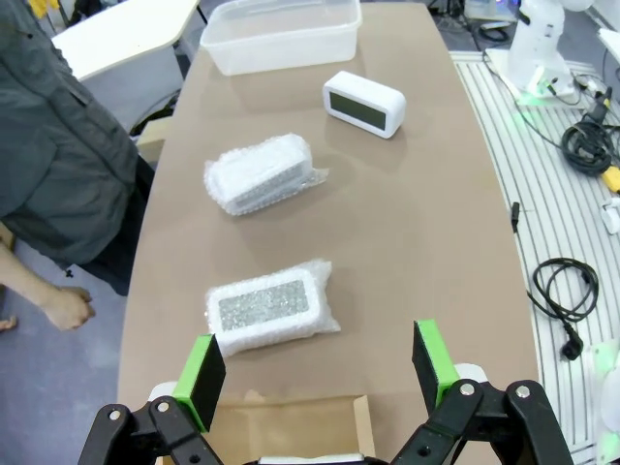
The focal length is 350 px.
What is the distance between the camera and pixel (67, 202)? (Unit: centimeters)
56.0 centimeters

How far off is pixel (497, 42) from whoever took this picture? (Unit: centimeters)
198.3 centimeters

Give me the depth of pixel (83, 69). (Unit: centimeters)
89.7 centimeters

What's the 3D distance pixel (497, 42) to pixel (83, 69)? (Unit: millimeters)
2482 millimeters

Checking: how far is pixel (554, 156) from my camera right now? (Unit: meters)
0.664 meters

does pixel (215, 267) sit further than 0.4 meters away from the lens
yes

